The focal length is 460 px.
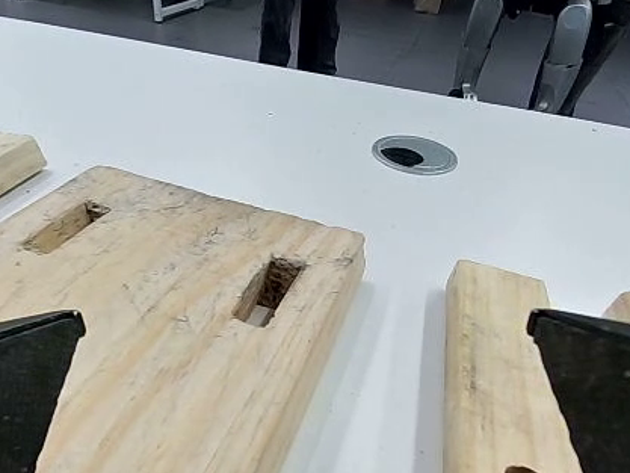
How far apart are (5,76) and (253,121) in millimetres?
214

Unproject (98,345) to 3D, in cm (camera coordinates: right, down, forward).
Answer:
(-6.8, 3.4, 14.1)

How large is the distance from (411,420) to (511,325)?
5.4 centimetres

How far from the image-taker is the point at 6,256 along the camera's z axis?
173 mm

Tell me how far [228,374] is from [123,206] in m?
0.108

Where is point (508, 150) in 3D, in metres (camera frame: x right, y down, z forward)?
(0.148, -0.065, 0.364)

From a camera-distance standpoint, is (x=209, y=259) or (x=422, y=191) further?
(x=422, y=191)

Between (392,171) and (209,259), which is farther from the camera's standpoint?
(392,171)

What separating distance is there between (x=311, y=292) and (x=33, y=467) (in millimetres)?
109

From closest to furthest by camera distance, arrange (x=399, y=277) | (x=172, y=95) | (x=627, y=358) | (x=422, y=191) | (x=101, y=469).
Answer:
(x=627, y=358), (x=101, y=469), (x=399, y=277), (x=422, y=191), (x=172, y=95)

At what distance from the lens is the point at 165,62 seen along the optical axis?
459mm

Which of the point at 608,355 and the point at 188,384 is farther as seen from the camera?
the point at 188,384

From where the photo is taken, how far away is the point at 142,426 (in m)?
0.119

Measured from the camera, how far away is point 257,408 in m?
0.127

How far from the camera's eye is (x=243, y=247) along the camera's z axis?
19.1cm

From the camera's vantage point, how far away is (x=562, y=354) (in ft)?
0.274

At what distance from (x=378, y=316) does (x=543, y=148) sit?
0.249 metres

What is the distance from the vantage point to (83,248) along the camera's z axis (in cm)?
18.1

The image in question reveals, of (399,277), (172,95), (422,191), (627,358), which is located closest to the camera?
(627,358)

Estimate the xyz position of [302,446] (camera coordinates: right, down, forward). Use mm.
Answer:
(-4, 70, 147)

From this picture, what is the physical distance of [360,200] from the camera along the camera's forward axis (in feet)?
0.941

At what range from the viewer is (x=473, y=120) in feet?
1.335

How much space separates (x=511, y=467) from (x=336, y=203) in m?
0.183
